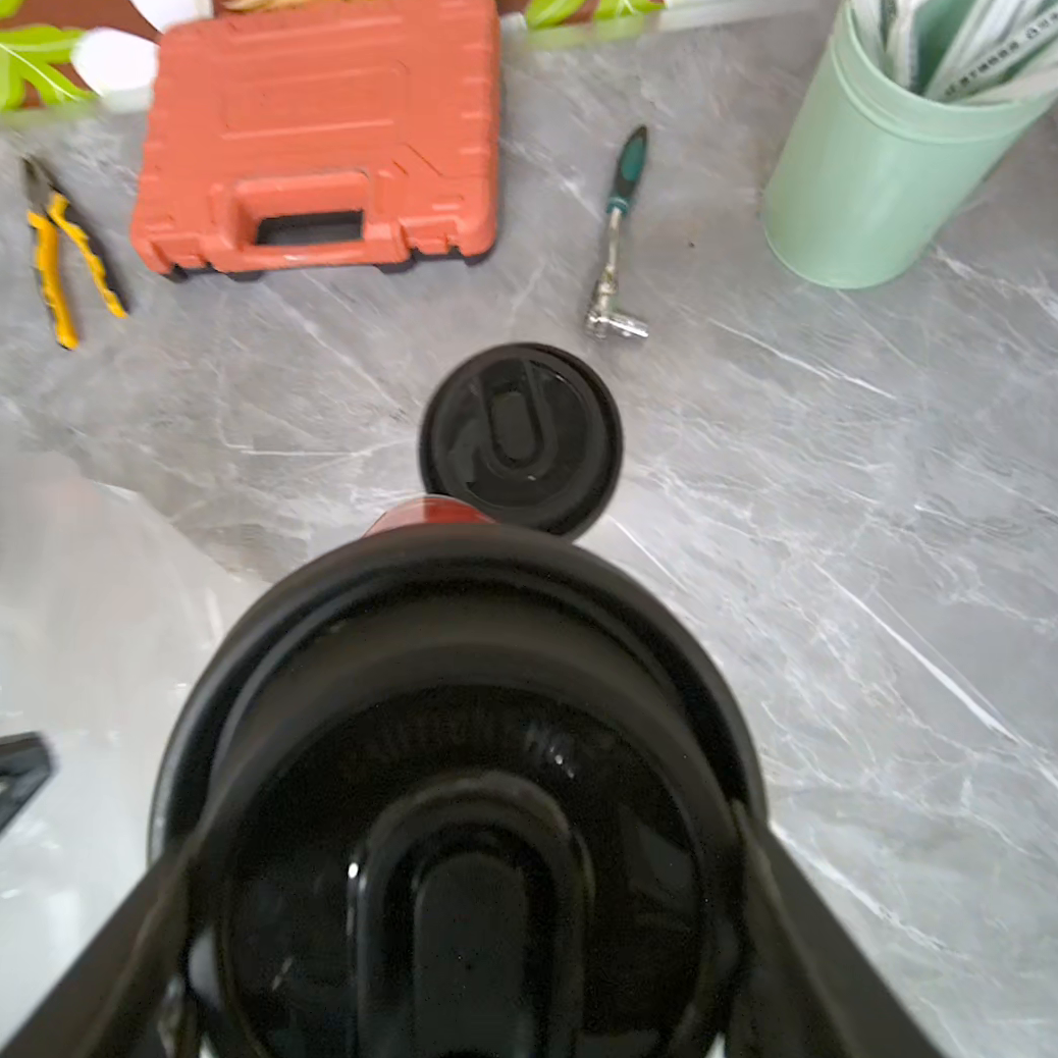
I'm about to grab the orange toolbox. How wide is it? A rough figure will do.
27 cm
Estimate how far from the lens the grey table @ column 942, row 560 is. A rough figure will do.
41 cm
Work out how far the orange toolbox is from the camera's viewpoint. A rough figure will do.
49 cm
